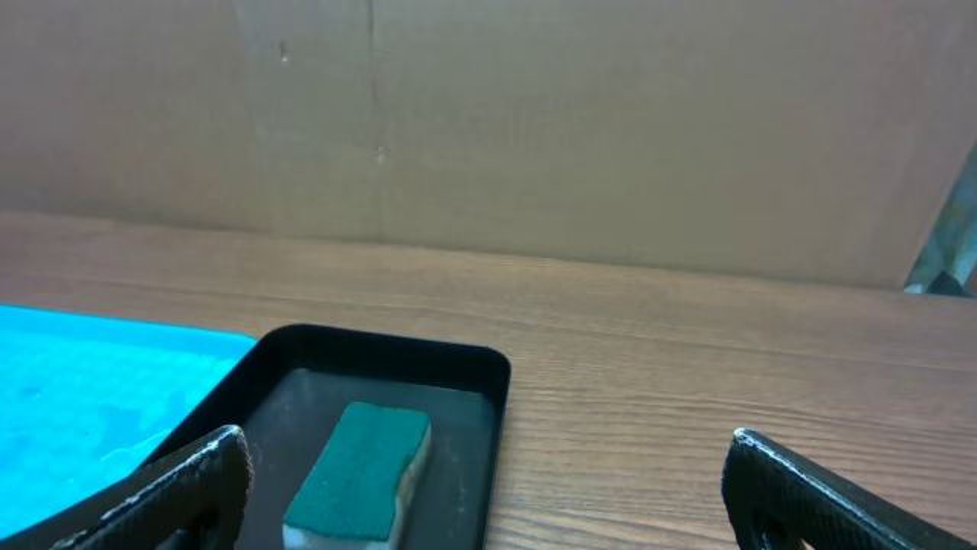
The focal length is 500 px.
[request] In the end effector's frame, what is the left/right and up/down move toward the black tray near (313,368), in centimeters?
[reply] Left 13.8 centimeters, down 16.2 centimeters
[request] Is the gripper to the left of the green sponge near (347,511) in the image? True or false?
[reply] False
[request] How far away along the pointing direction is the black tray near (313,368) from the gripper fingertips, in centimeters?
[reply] 25.4 centimeters
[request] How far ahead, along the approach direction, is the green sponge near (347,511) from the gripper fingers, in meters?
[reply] 0.107 meters
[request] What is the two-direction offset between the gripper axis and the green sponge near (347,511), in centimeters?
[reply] Left 7.1 centimeters, down 14.5 centimeters
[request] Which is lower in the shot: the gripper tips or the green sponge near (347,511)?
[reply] The green sponge near (347,511)
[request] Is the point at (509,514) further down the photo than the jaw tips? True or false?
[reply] True
